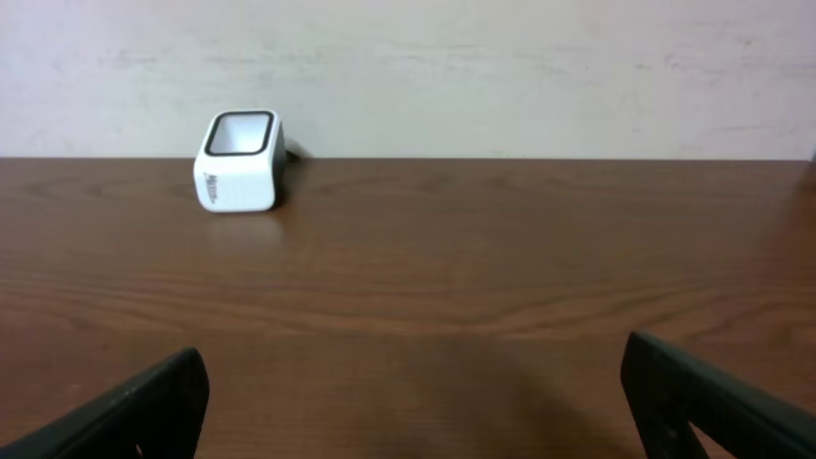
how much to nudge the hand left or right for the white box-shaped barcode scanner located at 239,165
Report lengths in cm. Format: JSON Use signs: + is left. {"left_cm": 18.3}
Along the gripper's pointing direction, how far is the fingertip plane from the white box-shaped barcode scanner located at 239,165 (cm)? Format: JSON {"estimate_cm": 36.4}
